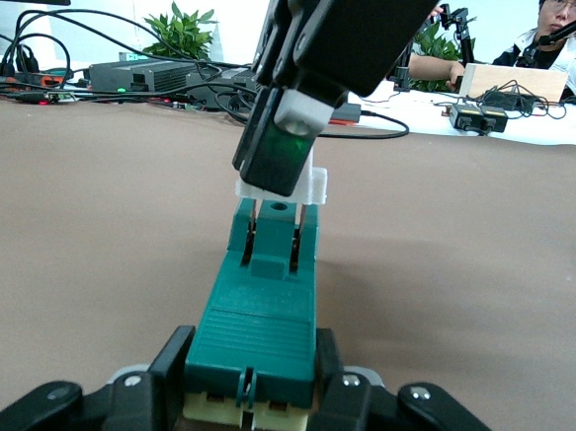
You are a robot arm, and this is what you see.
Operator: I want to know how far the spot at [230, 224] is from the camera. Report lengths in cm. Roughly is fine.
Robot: 28 cm
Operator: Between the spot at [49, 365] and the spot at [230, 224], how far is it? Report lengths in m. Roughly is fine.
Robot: 0.15 m
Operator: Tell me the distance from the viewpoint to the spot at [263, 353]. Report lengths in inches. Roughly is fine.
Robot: 5 in
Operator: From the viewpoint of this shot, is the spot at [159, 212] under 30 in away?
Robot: yes
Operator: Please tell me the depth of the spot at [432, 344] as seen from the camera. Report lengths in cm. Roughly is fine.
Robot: 18 cm
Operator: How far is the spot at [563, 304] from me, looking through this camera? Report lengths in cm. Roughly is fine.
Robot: 22 cm
